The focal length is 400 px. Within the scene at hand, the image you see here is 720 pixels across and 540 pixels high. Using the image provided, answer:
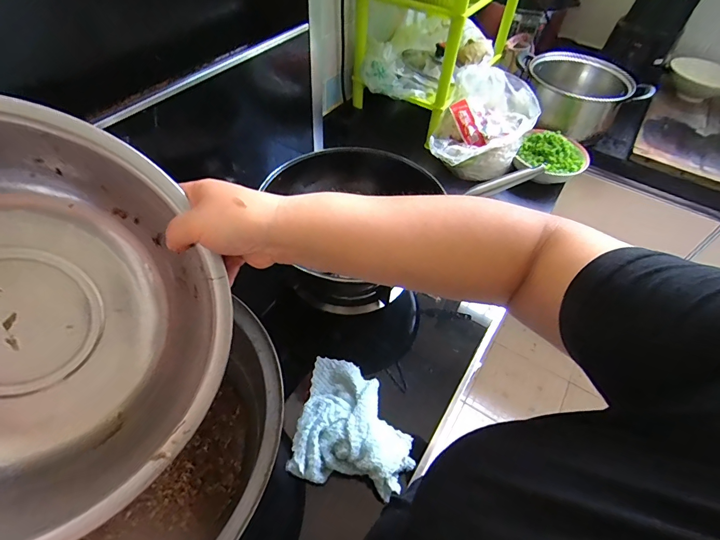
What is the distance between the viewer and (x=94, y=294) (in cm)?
35.0

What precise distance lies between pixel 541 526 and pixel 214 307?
25.8 cm

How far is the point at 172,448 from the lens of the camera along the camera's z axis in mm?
285

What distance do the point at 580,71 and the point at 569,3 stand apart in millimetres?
223

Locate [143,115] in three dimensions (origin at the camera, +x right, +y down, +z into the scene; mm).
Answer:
(-426, -305, 779)

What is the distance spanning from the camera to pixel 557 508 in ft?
0.671

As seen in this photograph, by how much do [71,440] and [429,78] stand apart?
100.0 centimetres

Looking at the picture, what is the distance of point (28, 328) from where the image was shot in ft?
1.071

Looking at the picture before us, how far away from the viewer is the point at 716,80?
1153 mm

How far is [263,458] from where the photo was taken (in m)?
0.351

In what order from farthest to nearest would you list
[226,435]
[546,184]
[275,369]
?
[546,184] > [226,435] > [275,369]

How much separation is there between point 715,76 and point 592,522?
1.532 meters

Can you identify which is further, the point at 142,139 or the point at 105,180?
the point at 142,139

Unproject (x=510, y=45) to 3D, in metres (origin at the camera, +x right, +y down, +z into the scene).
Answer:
(0.447, -0.668, 1.177)

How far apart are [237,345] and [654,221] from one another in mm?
1190

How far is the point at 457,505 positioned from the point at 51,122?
1.197ft

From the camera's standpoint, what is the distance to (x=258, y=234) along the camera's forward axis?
276 millimetres

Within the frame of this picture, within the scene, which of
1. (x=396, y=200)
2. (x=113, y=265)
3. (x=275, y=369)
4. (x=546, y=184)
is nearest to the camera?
(x=396, y=200)

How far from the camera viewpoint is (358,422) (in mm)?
517

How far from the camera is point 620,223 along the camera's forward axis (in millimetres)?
1178

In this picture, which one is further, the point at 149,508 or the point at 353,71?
the point at 353,71

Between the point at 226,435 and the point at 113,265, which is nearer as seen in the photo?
the point at 113,265

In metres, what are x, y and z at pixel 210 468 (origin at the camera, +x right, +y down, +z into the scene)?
(-0.164, 0.217, 0.434)
